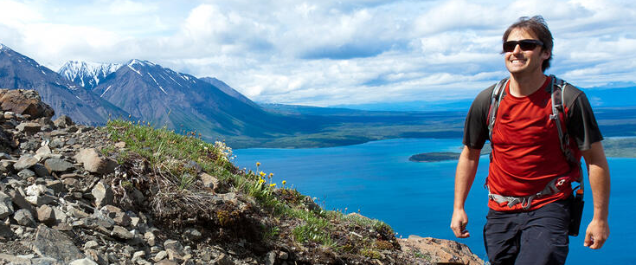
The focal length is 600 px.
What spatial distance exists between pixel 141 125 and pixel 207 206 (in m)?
2.87

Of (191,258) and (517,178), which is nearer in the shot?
(517,178)

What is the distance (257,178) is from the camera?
29.5 feet

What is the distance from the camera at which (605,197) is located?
4.48 metres

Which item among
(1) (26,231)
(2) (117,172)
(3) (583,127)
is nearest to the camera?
(3) (583,127)

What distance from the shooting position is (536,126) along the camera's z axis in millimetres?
4586

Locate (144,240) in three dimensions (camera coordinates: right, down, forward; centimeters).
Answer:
(-189, 117, 637)

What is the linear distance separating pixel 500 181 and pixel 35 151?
611 cm

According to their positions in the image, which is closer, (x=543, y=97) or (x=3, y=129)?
(x=543, y=97)

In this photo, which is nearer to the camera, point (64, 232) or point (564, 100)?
point (564, 100)

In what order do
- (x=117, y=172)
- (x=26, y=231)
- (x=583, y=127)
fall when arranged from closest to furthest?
(x=583, y=127)
(x=26, y=231)
(x=117, y=172)

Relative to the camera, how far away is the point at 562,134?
454 cm

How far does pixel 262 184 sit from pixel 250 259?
189 centimetres

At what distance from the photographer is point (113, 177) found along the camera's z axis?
713 cm

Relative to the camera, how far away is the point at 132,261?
5.80 meters

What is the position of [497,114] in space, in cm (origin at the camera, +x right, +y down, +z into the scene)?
(140, -13, 480)

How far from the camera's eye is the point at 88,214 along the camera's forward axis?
6.43 meters

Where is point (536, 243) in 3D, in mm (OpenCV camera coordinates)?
(1622, 833, 4506)

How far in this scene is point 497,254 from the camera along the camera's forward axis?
491 centimetres

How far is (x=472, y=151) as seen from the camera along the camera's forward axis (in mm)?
5103

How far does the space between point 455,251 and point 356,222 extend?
2.51m

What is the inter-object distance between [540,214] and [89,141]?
20.3 ft

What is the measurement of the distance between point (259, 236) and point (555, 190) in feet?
12.1
